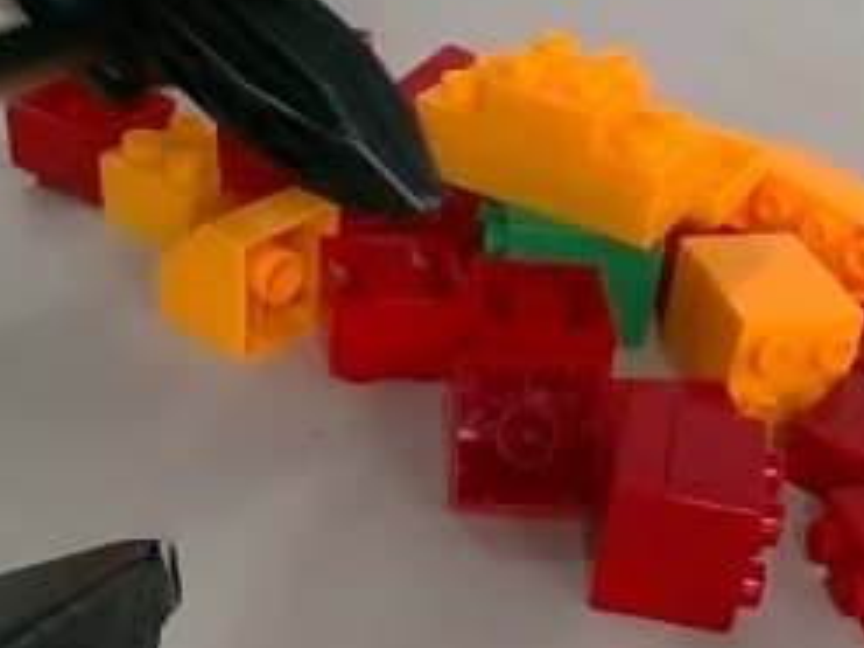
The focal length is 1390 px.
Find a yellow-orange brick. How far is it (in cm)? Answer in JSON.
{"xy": [760, 320], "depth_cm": 29.8}
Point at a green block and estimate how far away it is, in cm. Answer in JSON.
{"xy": [526, 239], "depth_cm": 31.6}
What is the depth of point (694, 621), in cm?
26.2
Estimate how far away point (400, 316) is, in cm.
29.8
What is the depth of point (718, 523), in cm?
24.9
